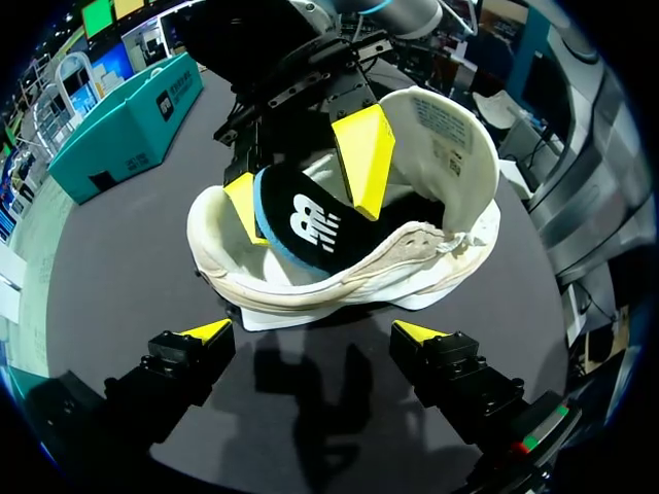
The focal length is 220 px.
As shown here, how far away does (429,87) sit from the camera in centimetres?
194.1

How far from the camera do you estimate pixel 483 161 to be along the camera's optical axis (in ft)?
0.213

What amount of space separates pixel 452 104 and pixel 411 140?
42 mm

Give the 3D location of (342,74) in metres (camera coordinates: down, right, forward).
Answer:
(-0.084, 0.010, 0.082)

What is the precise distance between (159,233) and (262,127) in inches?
8.34

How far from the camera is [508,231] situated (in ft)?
0.748

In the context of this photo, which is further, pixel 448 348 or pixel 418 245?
pixel 418 245

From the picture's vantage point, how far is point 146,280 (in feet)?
0.635

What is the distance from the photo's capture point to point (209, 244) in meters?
0.094

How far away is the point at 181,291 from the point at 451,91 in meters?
3.306

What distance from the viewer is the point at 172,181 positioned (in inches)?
10.31

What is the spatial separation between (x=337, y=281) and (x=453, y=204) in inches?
3.08

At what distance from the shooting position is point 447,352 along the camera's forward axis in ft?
0.203

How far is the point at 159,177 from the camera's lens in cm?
26.8

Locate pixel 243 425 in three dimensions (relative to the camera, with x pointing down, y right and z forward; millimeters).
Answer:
(160, -70, 136)

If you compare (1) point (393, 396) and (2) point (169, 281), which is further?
(2) point (169, 281)

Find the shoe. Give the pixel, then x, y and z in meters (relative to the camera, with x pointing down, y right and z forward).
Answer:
[411, 272], at (0.016, 0.054, 0.125)
